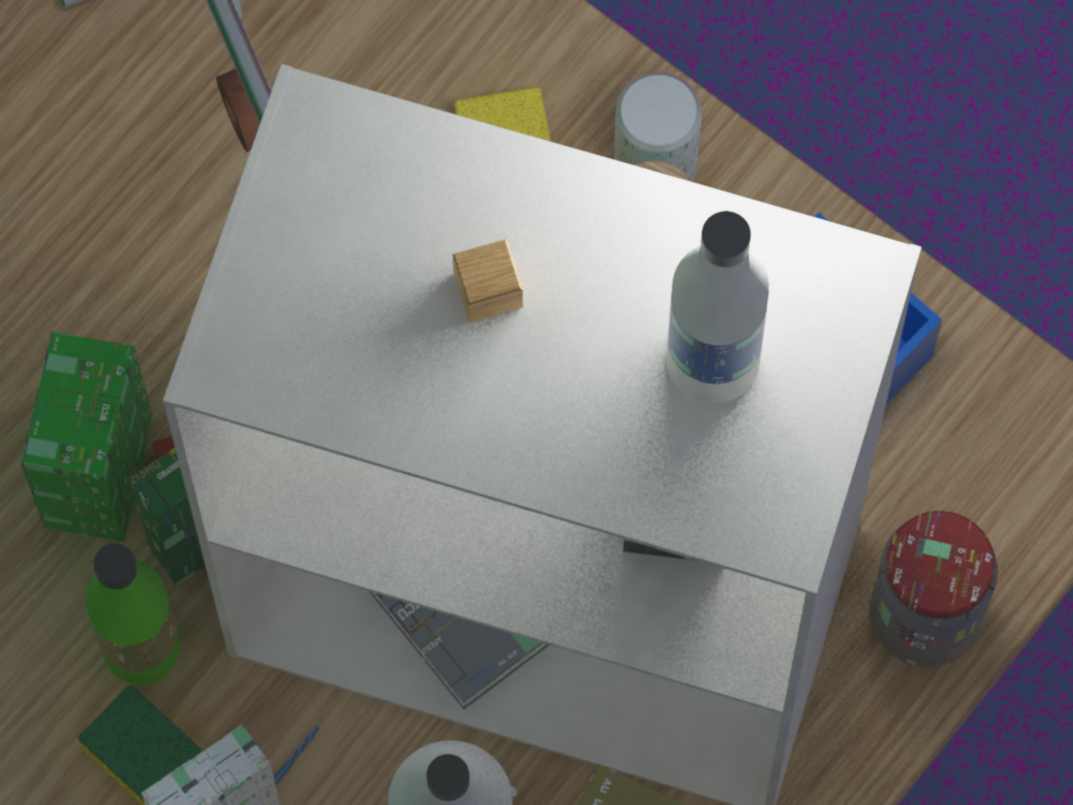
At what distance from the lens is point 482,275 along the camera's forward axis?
9.570 ft

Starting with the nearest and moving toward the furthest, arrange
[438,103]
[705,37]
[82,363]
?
[82,363] < [438,103] < [705,37]

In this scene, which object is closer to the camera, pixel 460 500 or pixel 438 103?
pixel 460 500

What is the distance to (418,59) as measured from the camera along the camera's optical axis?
12.070 feet

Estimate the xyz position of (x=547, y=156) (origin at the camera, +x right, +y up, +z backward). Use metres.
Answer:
(0.007, 0.159, -2.981)

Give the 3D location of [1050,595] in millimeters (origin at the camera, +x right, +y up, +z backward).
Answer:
(396, -149, -3538)

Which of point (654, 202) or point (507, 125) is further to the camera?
point (507, 125)

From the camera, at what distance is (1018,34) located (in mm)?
4481

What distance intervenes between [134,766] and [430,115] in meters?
0.701

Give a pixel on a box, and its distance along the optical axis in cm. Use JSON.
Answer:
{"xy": [87, 436], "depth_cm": 340.3}

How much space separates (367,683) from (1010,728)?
94.8 centimetres

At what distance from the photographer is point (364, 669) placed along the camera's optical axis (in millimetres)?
3514

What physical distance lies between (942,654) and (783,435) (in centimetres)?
60.4

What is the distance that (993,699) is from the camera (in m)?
4.272

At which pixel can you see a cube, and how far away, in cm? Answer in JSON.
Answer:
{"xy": [487, 280], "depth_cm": 291.6}

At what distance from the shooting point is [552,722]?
350.1 centimetres

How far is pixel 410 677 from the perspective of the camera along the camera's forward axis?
3.512 m

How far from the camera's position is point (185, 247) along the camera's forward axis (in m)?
3.629

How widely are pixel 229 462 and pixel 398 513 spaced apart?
12.4cm
